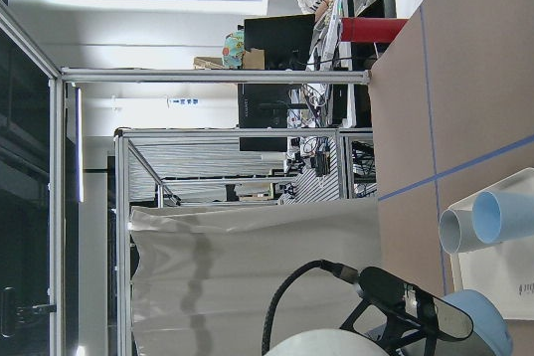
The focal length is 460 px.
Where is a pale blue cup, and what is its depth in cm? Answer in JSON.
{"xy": [504, 215], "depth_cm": 63.3}
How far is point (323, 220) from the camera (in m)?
1.898
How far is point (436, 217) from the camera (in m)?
1.013
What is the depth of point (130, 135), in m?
1.975
